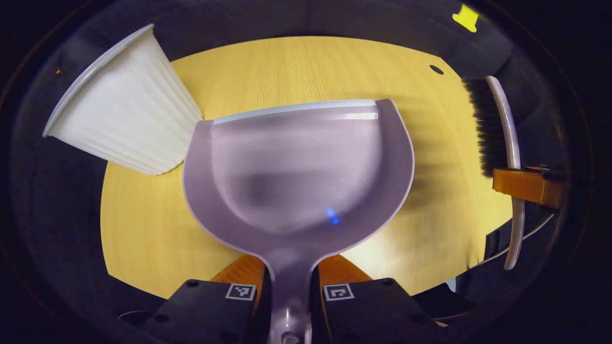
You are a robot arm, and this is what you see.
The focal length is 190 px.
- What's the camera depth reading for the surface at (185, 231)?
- 145 mm
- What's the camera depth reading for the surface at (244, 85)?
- 193 mm
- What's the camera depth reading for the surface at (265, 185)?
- 151 mm
